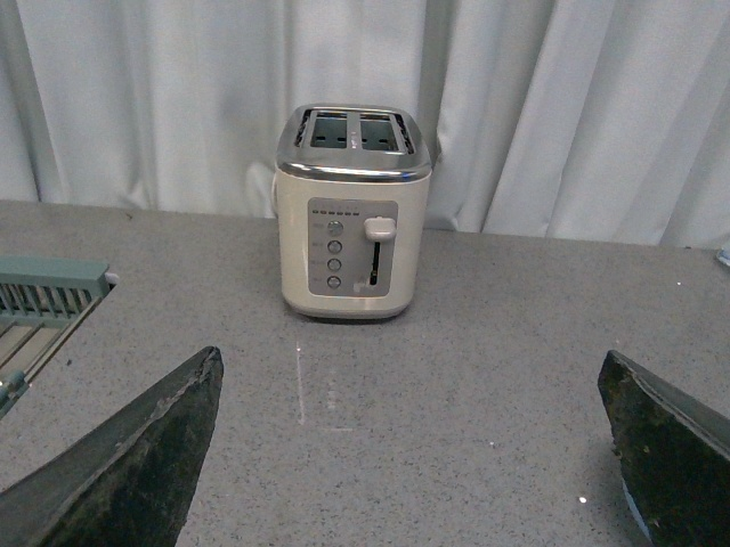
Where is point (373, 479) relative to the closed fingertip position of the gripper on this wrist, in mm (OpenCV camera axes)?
(-3, 136, 251)

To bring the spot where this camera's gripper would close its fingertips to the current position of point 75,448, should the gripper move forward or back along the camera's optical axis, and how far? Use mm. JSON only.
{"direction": "back", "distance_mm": 34}

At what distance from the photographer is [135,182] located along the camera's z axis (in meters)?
0.719

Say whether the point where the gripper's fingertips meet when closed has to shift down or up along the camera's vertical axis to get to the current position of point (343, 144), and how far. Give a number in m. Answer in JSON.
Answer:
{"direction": "up", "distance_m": 0.169}

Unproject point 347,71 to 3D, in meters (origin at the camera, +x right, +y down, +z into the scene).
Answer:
(-0.023, -0.276, 0.599)

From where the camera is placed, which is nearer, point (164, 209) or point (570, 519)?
point (570, 519)

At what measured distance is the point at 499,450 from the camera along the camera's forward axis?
38.1 centimetres

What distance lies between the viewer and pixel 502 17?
1.822ft

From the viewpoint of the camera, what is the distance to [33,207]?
72.4 centimetres

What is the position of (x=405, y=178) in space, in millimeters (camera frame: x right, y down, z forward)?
(38, -93, 418)

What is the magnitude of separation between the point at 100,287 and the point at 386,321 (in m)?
0.356

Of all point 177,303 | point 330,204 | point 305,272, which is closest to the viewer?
point 330,204

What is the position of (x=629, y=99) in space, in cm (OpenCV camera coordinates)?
(35.2, -24.1, 60.1)

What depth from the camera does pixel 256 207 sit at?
72.7 cm

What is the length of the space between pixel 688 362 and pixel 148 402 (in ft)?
1.888

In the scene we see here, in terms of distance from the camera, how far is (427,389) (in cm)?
43.7

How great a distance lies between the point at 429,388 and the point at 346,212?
0.609 ft

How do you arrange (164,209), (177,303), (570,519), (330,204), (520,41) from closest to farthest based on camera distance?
(570,519), (330,204), (177,303), (520,41), (164,209)

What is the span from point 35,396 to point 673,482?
485 millimetres

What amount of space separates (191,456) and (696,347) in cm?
60.0

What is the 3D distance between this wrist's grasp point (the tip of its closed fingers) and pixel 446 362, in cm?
38.1

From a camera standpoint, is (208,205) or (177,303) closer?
(177,303)

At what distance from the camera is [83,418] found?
0.387 metres

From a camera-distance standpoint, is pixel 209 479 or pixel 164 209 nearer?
pixel 209 479

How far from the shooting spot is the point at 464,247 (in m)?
0.686

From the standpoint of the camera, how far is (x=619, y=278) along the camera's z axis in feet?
2.092

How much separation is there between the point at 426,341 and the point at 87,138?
0.573m
